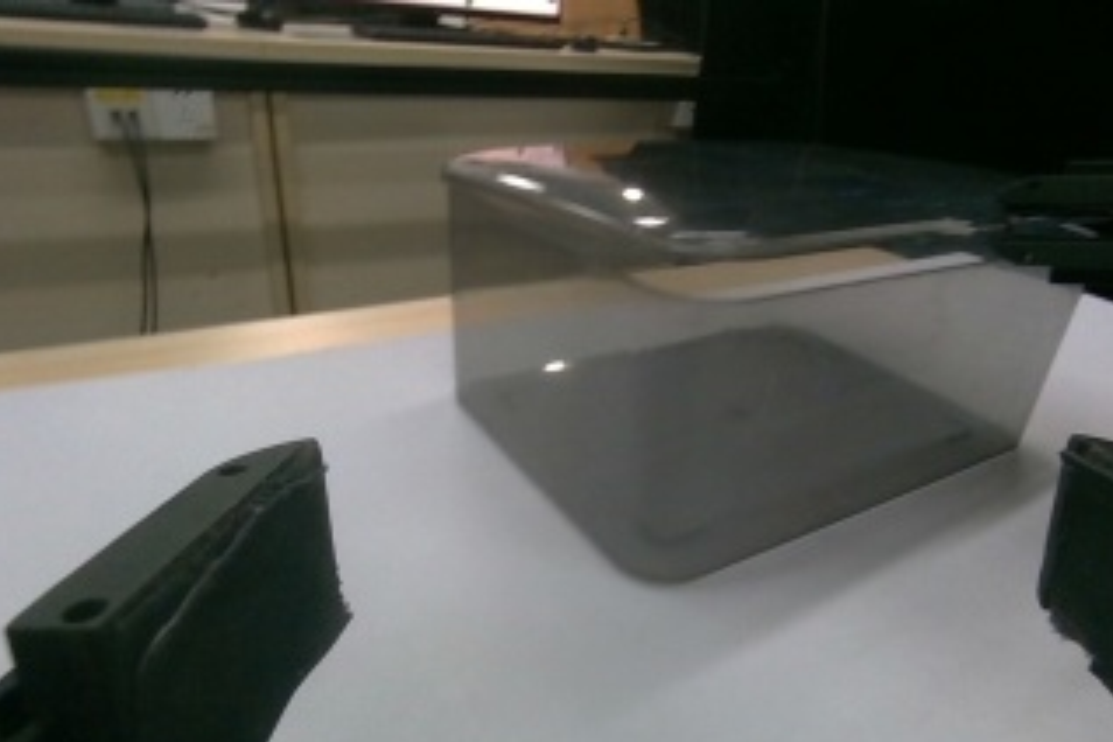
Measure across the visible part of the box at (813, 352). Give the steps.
Actual size ≈ 25.2 cm
Endpoints: (455, 370), (1057, 341)
Size in the image = √((1057 - 455)² + (370 - 341)²) = 603 px
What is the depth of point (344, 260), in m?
1.499
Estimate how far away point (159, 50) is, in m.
0.879
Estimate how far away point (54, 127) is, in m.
1.118
